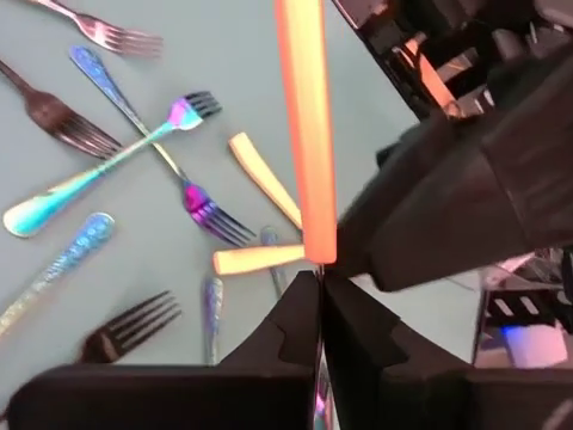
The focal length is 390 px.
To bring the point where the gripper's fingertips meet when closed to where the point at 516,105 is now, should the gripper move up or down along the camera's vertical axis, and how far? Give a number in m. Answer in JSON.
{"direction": "up", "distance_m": 0.045}

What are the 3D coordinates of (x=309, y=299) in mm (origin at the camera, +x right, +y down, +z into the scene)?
(5, 18, 85)

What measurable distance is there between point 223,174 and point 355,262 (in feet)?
0.818

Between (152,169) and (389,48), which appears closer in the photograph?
(152,169)

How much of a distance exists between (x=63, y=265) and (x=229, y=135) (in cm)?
18.2

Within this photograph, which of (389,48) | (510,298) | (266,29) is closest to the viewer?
(266,29)

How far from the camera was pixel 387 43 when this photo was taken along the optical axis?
0.533 metres

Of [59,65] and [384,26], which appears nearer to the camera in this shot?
[59,65]

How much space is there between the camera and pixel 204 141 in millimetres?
345

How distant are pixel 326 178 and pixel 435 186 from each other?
26 millimetres

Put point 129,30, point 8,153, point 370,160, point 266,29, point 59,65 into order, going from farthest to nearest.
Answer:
1. point 370,160
2. point 266,29
3. point 129,30
4. point 59,65
5. point 8,153

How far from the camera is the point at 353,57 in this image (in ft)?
1.714

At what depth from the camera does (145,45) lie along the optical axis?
333mm

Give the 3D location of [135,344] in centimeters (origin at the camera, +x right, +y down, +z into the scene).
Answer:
(-10.4, 8.9, 26.2)

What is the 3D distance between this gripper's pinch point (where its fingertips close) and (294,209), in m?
0.268

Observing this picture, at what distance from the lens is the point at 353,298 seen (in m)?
0.086

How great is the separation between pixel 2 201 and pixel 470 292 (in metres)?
0.556

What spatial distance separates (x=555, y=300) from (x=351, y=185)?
50.2cm

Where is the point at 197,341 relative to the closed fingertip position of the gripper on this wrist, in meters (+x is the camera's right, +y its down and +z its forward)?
(-0.076, 0.076, 0.182)

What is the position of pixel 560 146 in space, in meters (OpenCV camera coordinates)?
(0.063, -0.016, 0.090)

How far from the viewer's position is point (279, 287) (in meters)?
0.350

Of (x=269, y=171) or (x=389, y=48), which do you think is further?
(x=389, y=48)

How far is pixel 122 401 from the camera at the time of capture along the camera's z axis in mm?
35

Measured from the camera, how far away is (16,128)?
10.04 inches

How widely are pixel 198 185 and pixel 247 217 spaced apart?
2.09 inches

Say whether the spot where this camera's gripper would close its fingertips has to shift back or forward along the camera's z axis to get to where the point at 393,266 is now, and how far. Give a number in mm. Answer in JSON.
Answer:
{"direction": "back", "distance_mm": 19}

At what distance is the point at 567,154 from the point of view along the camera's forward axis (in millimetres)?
91
